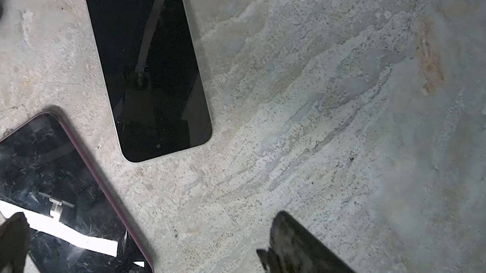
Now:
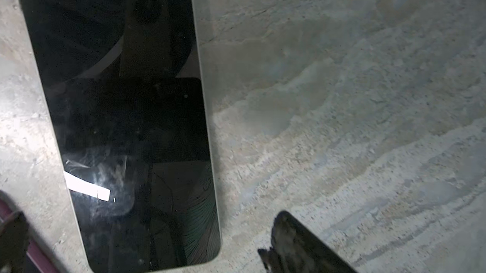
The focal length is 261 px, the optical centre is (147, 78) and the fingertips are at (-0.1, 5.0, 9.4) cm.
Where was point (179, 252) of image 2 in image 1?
[186, 137]
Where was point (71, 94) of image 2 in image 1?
[108, 30]
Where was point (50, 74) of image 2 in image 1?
[96, 17]
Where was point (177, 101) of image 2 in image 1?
[173, 28]
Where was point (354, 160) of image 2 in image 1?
[292, 65]
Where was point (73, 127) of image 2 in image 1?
[110, 54]
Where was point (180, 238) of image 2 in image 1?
[184, 126]
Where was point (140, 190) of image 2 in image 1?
[155, 97]
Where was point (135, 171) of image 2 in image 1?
[152, 80]
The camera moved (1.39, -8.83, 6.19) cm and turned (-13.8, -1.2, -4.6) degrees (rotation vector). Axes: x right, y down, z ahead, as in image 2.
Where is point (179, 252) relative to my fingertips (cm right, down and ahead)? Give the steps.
Same point in image 1: (186, 137)
Lens distortion: small
Without the rotation = (186, 137) rotated by (13.8, 1.2, 4.6) degrees = (188, 76)
Parallax in y = 76 - 252 = -176 px
Pixels from centre = 76 - 78 = -2 px
Depth = (focal length · move down - pixels from centre · move ahead) / parallax = (261 · (-8.83) - (-2) · 6.19) / (-176) = (-2304.63 - (-12.38)) / (-176) = -2292.25 / (-176) = 13.0 cm
Right of the camera ≈ 1.6 cm
Down from the camera ≈ 8.1 cm
From the fingertips = (right, down, depth) - fingertips = (1.6, 8.1, 13.0) - (-0.1, 5.0, 9.4) = (1.7, 3.1, 3.6) cm
Between the fingers? no
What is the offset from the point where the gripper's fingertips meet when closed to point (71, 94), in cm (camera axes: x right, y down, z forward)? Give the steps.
Same point in image 1: (108, 30)
Lens distortion: small
Without the rotation = (108, 30) rotated by (13.8, 1.2, 4.6) degrees = (118, -42)
Parallax in y = -42 - 94 = -136 px
Pixels from centre = -42 - 78 = -120 px
Depth = (focal length · move down - pixels from centre · move ahead) / parallax = (261 · (-8.83) - (-120) · 6.19) / (-136) = (-2304.63 - (-742.8)) / (-136) = -1561.83 / (-136) = 11.5 cm
Right of the camera = (x - centre x) · depth / focal length = (71 - 147) · 11.5 / 261 = -3.3 cm
Down from the camera = (y - centre y) · depth / focal length = (94 - 78) · 11.5 / 261 = 0.7 cm
From the fingertips = (right, down, depth) - fingertips = (-3.3, 0.7, 11.5) - (-0.1, 5.0, 9.4) = (-3.2, -4.3, 2.1) cm
Between the fingers? no
